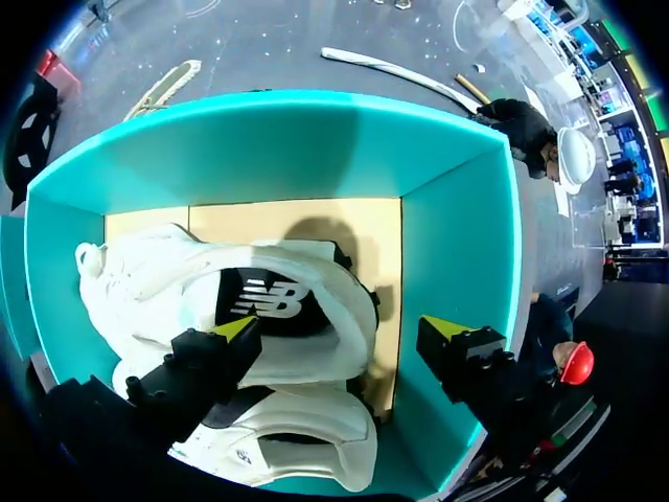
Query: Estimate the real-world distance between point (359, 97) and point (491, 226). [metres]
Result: 0.093 metres
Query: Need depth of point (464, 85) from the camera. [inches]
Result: 45.9 inches
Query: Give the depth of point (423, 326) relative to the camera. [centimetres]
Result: 9.5 centimetres
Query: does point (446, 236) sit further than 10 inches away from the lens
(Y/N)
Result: N
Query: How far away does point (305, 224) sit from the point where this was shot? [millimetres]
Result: 198 millimetres
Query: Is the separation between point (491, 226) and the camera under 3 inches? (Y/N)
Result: N
